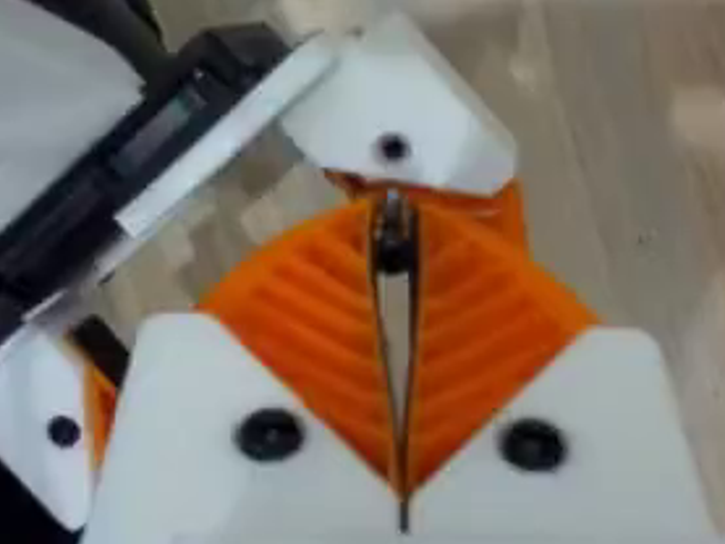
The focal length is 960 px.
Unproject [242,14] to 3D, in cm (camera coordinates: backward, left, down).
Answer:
(-42.3, 5.4, -11.6)

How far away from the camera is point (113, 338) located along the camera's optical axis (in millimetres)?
301

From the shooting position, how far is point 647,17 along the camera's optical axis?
15.39 inches

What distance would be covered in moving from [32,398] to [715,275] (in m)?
0.28

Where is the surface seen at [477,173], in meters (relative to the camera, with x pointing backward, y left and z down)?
(-0.244, -0.029, -0.025)

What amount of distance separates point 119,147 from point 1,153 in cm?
2.8

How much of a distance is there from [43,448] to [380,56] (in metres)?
0.15

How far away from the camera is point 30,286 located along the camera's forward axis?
27.4 centimetres

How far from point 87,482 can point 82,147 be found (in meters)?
0.11

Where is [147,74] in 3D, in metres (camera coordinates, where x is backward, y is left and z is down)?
(-0.250, 0.057, -0.052)

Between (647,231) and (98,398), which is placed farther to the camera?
(647,231)

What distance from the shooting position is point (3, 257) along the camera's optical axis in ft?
0.84

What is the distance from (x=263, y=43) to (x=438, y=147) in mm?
56

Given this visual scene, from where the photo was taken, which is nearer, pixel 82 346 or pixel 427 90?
pixel 427 90

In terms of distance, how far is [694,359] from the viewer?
424 mm

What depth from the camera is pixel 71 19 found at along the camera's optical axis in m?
0.25

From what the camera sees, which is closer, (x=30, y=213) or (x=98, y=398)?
(x=30, y=213)

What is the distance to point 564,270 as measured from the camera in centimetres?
42.5

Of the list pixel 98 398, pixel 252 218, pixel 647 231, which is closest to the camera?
pixel 98 398

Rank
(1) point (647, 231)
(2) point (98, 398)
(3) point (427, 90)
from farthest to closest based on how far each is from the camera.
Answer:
1. (1) point (647, 231)
2. (2) point (98, 398)
3. (3) point (427, 90)

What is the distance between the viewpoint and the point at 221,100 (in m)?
0.24

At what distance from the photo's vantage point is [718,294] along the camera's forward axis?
415mm

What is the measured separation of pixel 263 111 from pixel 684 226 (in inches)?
9.46
